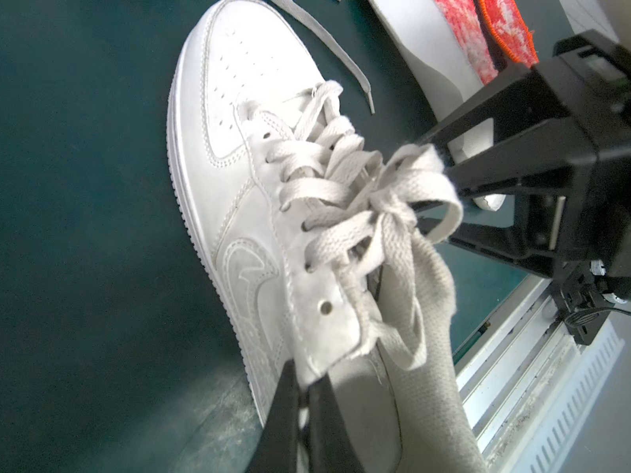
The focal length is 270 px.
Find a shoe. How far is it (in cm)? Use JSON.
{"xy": [295, 192], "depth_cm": 11.6}
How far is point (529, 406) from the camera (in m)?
0.236
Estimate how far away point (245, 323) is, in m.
0.125
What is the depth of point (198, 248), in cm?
14.7
